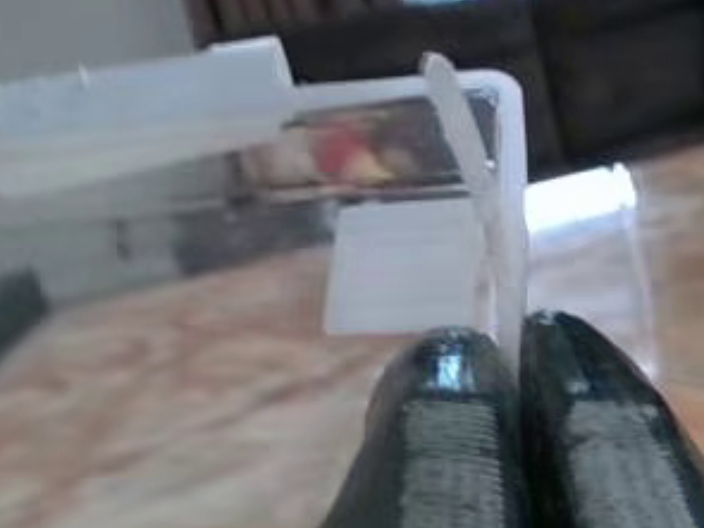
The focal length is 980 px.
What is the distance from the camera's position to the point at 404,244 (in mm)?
145

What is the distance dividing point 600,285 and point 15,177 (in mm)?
477

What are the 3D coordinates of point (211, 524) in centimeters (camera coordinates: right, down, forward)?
(-6.0, 11.2, 42.3)

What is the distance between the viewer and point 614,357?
81 millimetres

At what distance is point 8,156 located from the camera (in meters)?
0.137

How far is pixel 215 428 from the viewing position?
521 mm

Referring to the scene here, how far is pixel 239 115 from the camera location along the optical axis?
138 mm

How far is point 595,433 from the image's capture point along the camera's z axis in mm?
69

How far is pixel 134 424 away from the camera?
56.7cm

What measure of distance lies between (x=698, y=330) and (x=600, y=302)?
83 mm

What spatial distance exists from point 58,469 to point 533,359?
1.596ft

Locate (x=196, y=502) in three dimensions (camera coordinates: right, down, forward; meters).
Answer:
(-0.069, 0.107, 0.444)

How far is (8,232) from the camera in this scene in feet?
0.467

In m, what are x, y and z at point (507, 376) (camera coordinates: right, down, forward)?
(0.013, 0.009, 0.079)

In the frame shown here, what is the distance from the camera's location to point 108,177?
139 millimetres

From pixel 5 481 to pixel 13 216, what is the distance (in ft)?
1.421
